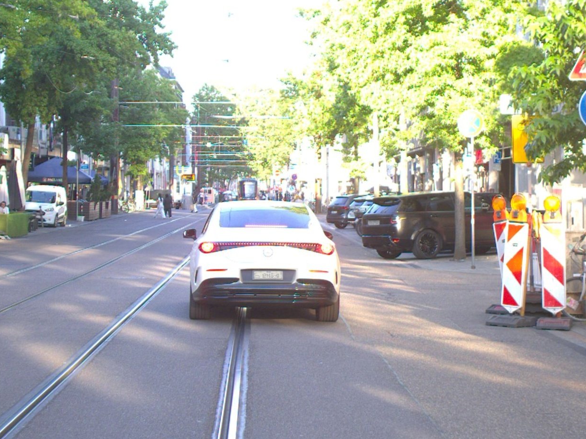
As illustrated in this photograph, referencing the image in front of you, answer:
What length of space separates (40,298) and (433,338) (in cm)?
790

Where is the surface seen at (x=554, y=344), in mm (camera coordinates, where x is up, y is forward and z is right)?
(-1349, 17698, 2829)

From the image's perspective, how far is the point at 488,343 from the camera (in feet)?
57.4

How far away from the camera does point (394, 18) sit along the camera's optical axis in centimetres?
4014

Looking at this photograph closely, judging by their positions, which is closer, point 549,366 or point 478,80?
point 549,366

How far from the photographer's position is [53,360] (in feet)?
48.7

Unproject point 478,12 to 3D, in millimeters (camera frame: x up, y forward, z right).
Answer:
(5253, 41618, 4719)

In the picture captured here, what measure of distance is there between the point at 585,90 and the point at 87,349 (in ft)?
26.0

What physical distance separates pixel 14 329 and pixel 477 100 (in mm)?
23868

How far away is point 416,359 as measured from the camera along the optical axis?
15.5 metres

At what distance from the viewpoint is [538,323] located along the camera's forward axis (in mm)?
20246

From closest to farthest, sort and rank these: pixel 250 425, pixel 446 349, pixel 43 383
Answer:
pixel 250 425
pixel 43 383
pixel 446 349

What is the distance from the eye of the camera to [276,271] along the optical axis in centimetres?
1865

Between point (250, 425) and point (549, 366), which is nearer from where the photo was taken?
point (250, 425)

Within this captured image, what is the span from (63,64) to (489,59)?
2899cm

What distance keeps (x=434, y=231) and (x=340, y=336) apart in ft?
78.3

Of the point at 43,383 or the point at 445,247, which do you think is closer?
the point at 43,383

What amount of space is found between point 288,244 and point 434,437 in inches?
338

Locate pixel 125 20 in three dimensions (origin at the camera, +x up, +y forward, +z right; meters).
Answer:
(8.34, 68.41, -7.06)

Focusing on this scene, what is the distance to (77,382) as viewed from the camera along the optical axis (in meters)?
13.3

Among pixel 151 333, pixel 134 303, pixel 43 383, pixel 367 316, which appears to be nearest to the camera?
pixel 43 383

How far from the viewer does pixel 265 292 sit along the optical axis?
1854 centimetres

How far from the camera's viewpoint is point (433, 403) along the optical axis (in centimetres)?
1227
